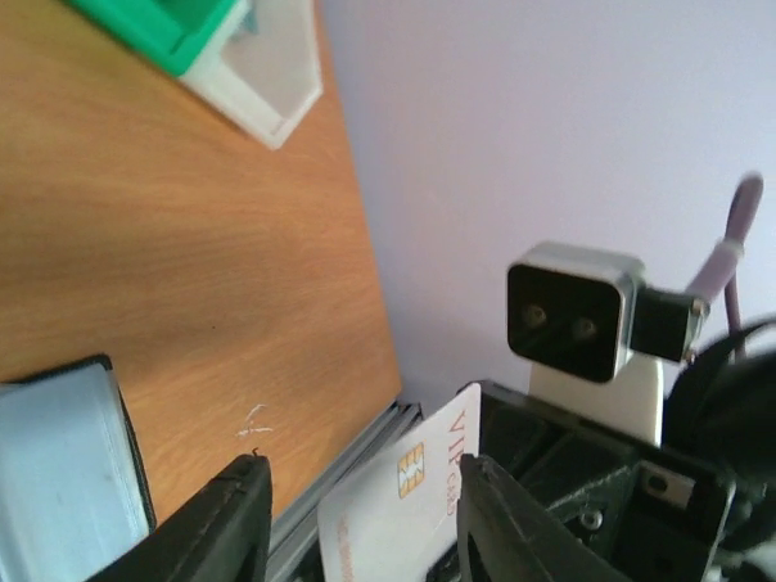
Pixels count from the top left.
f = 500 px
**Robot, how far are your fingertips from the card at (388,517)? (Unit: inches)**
~0.8 inches

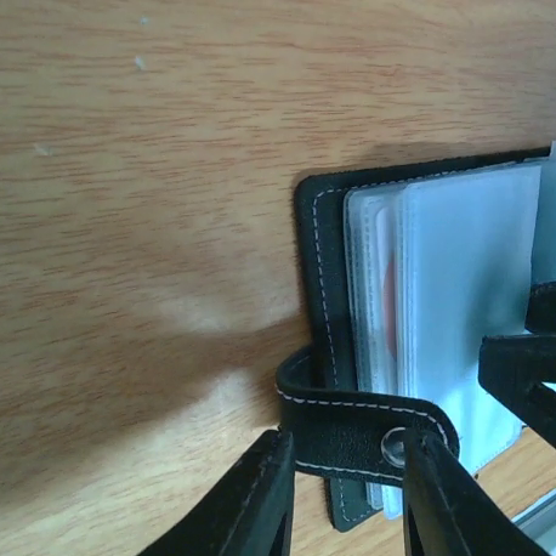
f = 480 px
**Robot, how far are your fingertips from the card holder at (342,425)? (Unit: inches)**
~0.4 inches

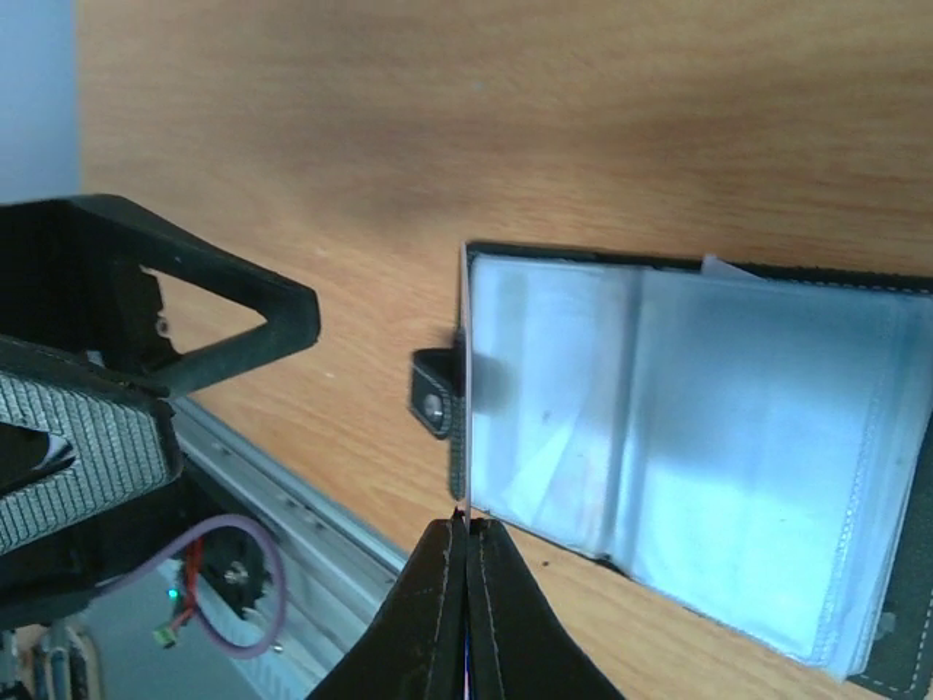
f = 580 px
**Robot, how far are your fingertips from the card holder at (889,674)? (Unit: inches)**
~4.8 inches

